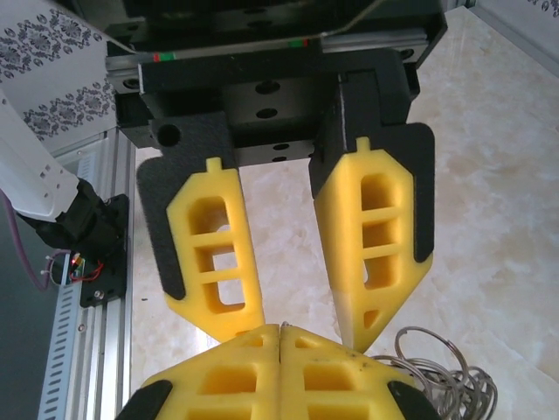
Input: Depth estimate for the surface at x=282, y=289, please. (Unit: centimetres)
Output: 44.4 cm
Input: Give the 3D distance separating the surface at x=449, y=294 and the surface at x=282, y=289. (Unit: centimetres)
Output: 19.7 cm
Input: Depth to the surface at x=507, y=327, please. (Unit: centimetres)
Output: 35.5 cm
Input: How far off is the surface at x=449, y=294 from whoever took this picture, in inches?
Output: 15.3 in
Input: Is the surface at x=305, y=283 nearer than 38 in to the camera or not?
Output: yes
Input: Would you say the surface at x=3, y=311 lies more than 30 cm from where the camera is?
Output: yes
